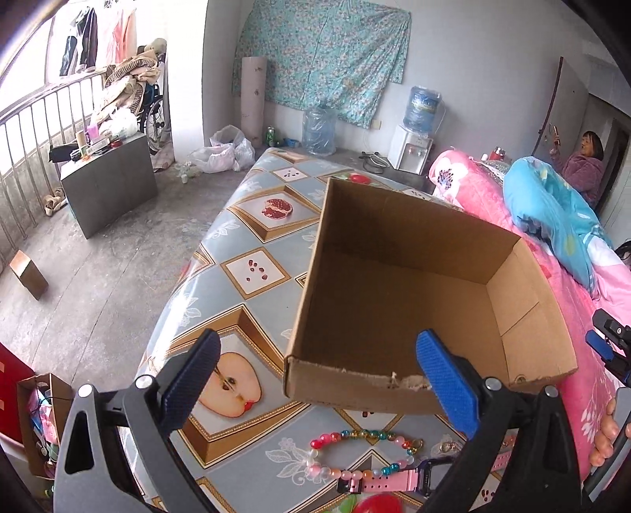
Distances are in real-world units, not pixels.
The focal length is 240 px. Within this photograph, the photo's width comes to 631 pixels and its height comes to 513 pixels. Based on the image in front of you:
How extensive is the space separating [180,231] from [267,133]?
1214 mm

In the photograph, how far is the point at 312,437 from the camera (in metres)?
0.180

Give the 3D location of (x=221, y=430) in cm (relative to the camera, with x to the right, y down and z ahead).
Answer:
(-8.4, 14.7, 16.8)

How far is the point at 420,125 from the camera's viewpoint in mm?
1544

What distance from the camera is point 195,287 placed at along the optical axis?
0.887 ft

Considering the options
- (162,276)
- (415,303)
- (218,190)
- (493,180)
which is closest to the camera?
(415,303)

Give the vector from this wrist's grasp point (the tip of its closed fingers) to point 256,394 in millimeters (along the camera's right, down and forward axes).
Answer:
(-56, 86, 71)

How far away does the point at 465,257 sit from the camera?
302 millimetres

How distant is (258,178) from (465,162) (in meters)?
0.725

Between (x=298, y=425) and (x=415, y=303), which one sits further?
(x=415, y=303)

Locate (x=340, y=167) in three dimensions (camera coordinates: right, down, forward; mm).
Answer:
(62, -243, 565)

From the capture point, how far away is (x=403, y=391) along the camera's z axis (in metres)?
0.137

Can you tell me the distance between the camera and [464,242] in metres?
0.287

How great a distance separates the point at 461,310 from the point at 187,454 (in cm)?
36.5

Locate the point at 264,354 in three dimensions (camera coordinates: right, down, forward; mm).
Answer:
(-52, 90, 230)

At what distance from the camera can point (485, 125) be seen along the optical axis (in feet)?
4.938

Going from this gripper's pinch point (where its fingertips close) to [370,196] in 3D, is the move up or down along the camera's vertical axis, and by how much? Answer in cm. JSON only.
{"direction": "up", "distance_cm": 11.7}

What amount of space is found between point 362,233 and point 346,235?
22mm

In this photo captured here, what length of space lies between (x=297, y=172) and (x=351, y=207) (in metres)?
0.279

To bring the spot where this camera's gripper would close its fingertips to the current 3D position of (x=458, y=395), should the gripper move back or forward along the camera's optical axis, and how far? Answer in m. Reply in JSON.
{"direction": "back", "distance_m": 0.065}

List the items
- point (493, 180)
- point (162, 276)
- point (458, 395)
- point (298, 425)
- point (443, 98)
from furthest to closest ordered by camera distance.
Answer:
point (443, 98) > point (162, 276) > point (493, 180) > point (298, 425) > point (458, 395)

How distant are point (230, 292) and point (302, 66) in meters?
1.979

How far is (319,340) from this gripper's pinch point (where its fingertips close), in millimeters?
121

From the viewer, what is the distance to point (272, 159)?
0.557m

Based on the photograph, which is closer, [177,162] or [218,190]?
[218,190]

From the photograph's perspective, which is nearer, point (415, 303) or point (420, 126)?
point (415, 303)

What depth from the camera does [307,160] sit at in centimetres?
56.8
